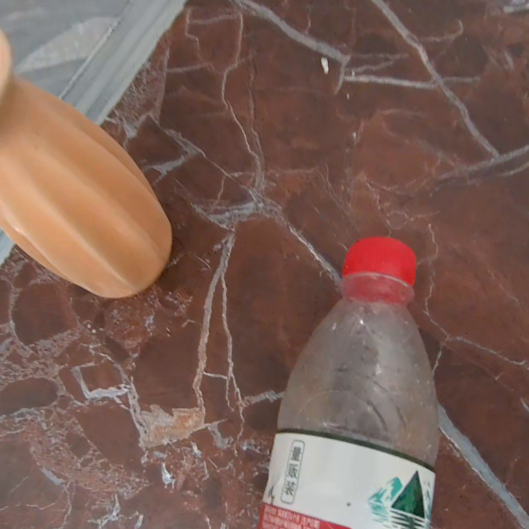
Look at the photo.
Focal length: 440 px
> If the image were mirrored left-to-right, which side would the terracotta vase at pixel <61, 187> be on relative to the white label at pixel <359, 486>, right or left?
right
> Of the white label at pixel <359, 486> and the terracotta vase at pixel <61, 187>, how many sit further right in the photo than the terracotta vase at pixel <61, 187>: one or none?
one
